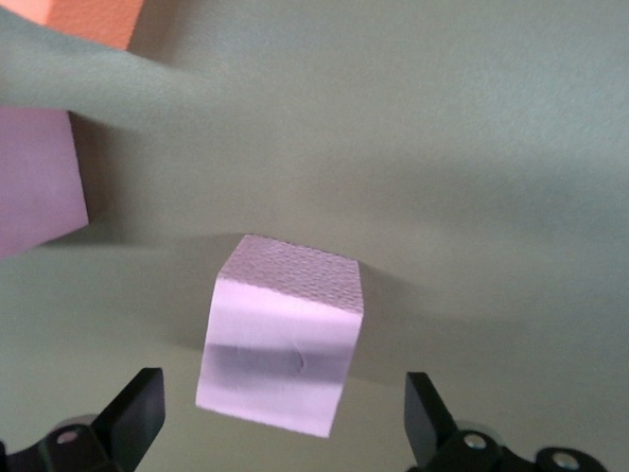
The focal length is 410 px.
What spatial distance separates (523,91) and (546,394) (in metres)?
0.17

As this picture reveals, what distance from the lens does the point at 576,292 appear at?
215 millimetres

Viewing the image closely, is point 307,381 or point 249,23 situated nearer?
point 307,381

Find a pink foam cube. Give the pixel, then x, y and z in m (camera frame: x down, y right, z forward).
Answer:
[282,348], at (0.045, -0.013, 0.163)

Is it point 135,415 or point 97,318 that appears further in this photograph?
point 97,318

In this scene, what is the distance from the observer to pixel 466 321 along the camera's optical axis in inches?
8.79

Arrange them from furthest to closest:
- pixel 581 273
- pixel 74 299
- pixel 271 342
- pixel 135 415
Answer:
pixel 74 299
pixel 581 273
pixel 271 342
pixel 135 415

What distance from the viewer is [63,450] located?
0.323 ft

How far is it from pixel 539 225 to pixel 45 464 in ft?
0.71

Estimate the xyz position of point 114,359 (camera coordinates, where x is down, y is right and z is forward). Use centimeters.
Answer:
(7.3, -11.9, 24.2)

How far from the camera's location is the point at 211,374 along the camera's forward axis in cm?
16.8

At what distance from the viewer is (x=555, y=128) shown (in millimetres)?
194

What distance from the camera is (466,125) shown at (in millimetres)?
195

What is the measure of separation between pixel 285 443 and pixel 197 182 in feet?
0.55

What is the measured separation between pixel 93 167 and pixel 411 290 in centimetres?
17.8

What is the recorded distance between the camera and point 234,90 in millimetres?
196

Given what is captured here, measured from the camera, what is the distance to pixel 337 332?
0.16 metres

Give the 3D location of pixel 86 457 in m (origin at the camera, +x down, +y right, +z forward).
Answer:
(0.052, -0.053, 0.095)
